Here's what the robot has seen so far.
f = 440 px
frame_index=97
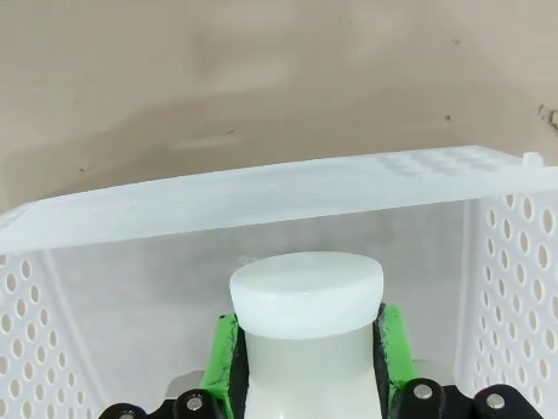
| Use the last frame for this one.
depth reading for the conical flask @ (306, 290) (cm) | 13 |
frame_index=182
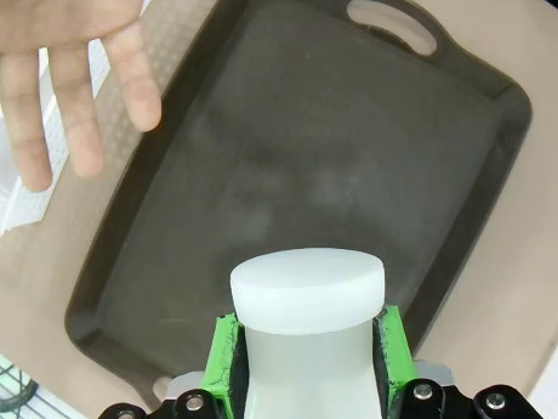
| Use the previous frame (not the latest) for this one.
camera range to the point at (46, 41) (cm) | 15 |
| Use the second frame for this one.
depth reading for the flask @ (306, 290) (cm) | 12 |
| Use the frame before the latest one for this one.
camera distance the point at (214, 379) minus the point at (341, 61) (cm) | -3 |
